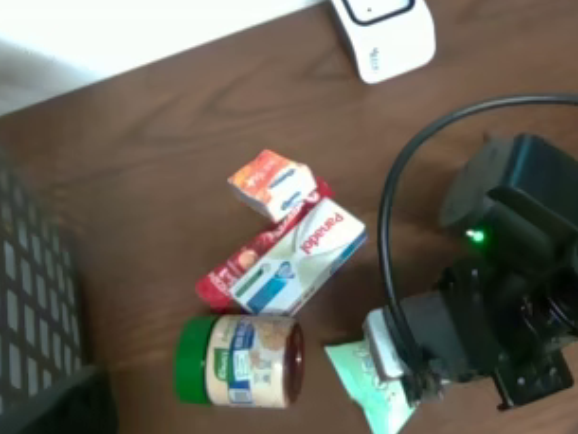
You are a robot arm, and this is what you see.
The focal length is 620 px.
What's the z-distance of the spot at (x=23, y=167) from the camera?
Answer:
687 mm
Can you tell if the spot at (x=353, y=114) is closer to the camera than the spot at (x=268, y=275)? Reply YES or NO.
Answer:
NO
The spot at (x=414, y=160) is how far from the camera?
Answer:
597 mm
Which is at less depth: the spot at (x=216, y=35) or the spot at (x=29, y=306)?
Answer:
The spot at (x=29, y=306)
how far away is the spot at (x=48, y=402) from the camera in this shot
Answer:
86 mm
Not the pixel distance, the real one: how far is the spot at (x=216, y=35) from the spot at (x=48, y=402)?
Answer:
692 mm
